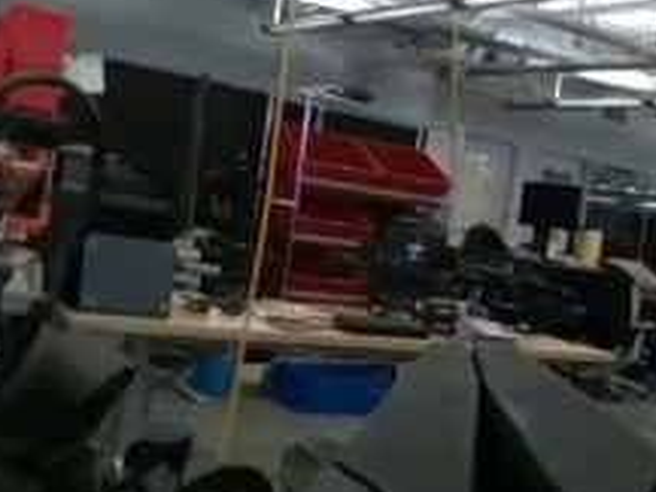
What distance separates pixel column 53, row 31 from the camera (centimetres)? That's 232.0 cm.
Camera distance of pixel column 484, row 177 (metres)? 5.701 m from the camera.
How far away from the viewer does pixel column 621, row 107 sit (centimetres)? The camera is 569.3 cm from pixel column 621, row 107.
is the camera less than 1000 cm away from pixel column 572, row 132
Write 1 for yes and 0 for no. 1
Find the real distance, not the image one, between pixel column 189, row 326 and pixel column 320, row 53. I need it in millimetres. Best guess: 3440 mm.
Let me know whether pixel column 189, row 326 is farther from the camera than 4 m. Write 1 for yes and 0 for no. 0
